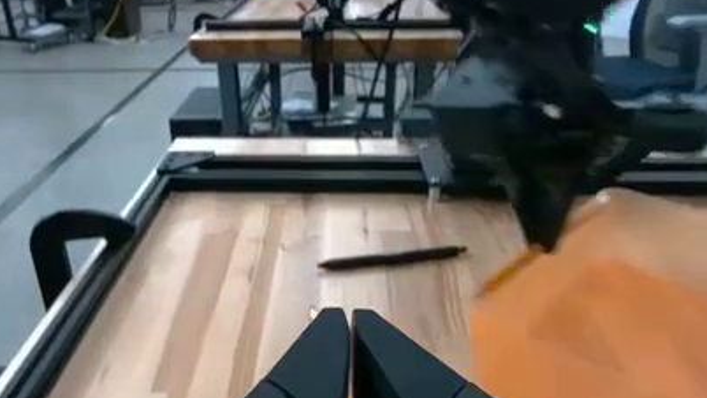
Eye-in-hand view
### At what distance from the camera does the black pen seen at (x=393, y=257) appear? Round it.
54 cm.

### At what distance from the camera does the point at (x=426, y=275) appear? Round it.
53 cm.

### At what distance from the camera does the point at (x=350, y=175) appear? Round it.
70 cm.

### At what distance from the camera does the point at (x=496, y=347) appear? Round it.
42 cm.

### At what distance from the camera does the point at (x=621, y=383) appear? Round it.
41 cm.

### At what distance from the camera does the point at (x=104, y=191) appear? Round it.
276 cm.

